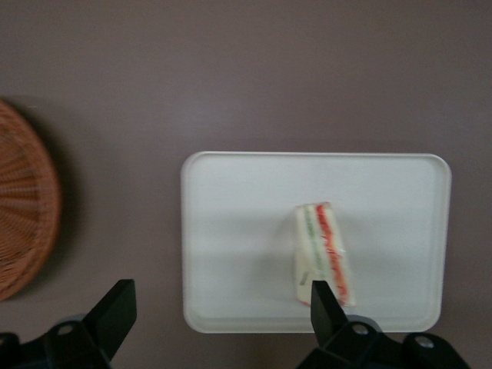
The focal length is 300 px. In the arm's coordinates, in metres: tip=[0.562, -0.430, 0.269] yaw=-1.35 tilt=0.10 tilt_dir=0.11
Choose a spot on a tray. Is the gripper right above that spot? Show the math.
Tray: at (231, 231)
Where the gripper would land: (236, 212)
Error right in the picture: about -0.007 m
Error up in the picture: about -0.028 m
Picture right, in the arm's axes = (cos(yaw), sin(yaw)) = (cos(-1.35), sin(-1.35)) = (0.219, -0.976)
Picture up, in the arm's axes = (-sin(yaw), cos(yaw)) = (0.976, 0.219)
Move = error right * picture right + error up * picture up = -0.007 * (0.219, -0.976) + (-0.028) * (0.976, 0.219) = (-0.029, 0.001) m
Target = tip + move = (0.562, -0.430) + (-0.029, 0.001) = (0.533, -0.429) m
Distance to move = sqrt((-0.029)^2 + 0.001^2) = 0.029 m
Lined up (within 0.02 m)? 0.029 >= 0.02, so no
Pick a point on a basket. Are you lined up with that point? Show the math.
Basket: at (23, 208)
Where the gripper would land: (236, 212)
Error right in the picture: about -0.292 m
Error up in the picture: about 0.010 m
Picture right, in the arm's axes = (cos(yaw), sin(yaw)) = (cos(-1.35), sin(-1.35)) = (0.219, -0.976)
Picture up, in the arm's axes = (-sin(yaw), cos(yaw)) = (0.976, 0.219)
Move = error right * picture right + error up * picture up = -0.292 * (0.219, -0.976) + 0.010 * (0.976, 0.219) = (-0.054, 0.287) m
Target = tip + move = (0.562, -0.430) + (-0.054, 0.287) = (0.508, -0.143) m
Distance to move = sqrt((-0.054)^2 + 0.287^2) = 0.292 m
Lined up (within 0.02 m)? 0.292 >= 0.02, so no
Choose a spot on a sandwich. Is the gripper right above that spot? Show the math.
Sandwich: at (323, 254)
Where the gripper would land: (236, 212)
Error right in the picture: about 0.115 m
Error up in the picture: about -0.050 m
Picture right, in the arm's axes = (cos(yaw), sin(yaw)) = (cos(-1.35), sin(-1.35)) = (0.219, -0.976)
Picture up, in the arm's axes = (-sin(yaw), cos(yaw)) = (0.976, 0.219)
Move = error right * picture right + error up * picture up = 0.115 * (0.219, -0.976) + (-0.050) * (0.976, 0.219) = (-0.024, -0.123) m
Target = tip + move = (0.562, -0.430) + (-0.024, -0.123) = (0.538, -0.553) m
Distance to move = sqrt((-0.024)^2 + (-0.123)^2) = 0.125 m
Lined up (within 0.02 m)? 0.125 >= 0.02, so no
